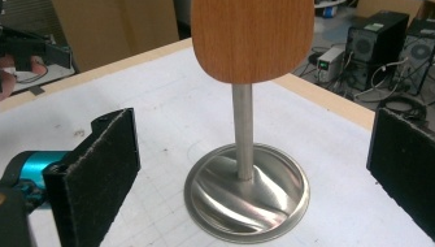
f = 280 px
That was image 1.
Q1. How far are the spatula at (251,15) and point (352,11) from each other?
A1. 121.9 inches

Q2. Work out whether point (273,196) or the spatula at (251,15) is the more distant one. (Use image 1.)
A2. point (273,196)

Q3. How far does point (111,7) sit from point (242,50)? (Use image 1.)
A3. 74.3 inches

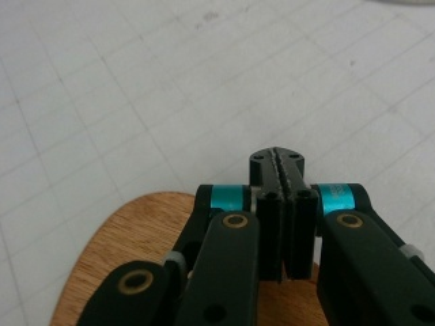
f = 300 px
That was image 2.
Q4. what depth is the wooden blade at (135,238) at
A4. 4.0 inches

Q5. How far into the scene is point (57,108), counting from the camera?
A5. 6.1 inches

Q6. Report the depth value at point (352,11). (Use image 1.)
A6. 109.0 inches

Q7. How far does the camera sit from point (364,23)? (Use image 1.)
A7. 60.2 inches

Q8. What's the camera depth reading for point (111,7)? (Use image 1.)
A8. 71.0 inches

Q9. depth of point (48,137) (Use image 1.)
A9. 18.0 inches

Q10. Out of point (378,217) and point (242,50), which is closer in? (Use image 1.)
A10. point (242,50)

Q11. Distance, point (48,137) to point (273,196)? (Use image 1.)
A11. 14.5 inches

